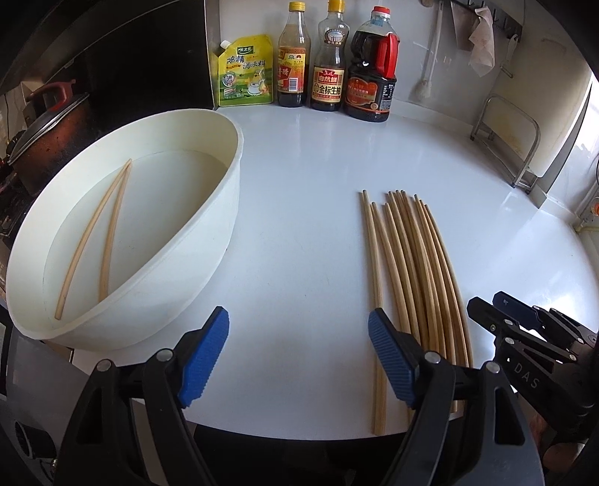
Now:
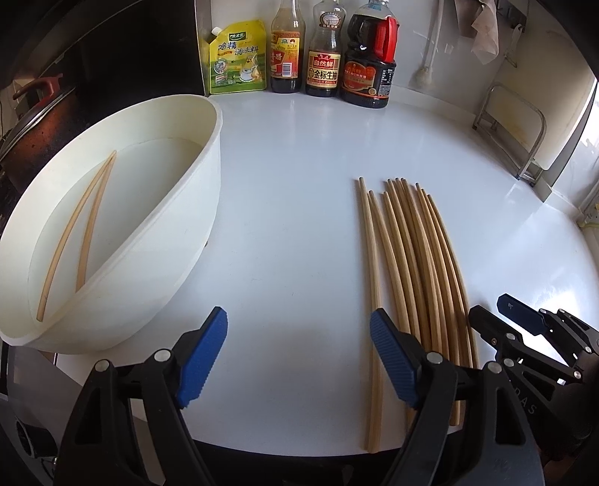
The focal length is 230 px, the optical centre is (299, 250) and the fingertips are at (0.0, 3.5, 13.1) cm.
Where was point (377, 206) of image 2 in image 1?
[379, 217]
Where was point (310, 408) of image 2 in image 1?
[320, 396]
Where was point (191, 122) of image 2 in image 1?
[206, 136]
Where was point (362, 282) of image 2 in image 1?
[366, 286]
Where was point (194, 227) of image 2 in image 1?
[219, 235]
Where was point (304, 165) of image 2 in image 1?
[311, 179]
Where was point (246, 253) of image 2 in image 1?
[261, 260]
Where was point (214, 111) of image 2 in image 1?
[233, 128]
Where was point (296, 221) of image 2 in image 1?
[305, 231]
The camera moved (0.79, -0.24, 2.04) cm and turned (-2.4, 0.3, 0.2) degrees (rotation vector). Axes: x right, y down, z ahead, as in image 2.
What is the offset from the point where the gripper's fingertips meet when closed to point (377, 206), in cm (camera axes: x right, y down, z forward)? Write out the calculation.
In image 1: (379, 217)
Lens distortion: small
With the camera's turn undone = (379, 217) rotated by (2.4, -0.3, -0.2) degrees = (378, 207)
Parallax in x = 378 - 377 = 1 px, too small to triangulate
Depth by eye ≈ 20.3 cm
Right of the camera ≈ 7.4 cm
Down from the camera ≈ -4.1 cm
Offset = (right, down, depth) - fingertips = (7.4, -4.1, 20.3) - (0.0, 3.5, 13.1) = (7.4, -7.6, 7.2) cm
Would the fingertips close on that exact spot? no
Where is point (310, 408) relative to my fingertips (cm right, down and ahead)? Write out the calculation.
In image 1: (320, 396)
Lens distortion: too large to triangulate
Depth by eye ≈ 11.4 cm
Right of the camera ≈ 0.7 cm
Down from the camera ≈ 9.4 cm
Offset = (right, down, depth) - fingertips = (0.7, 9.4, 11.4) - (0.0, 3.5, 13.1) = (0.7, 5.9, -1.7) cm
Would the fingertips close on that exact spot? no
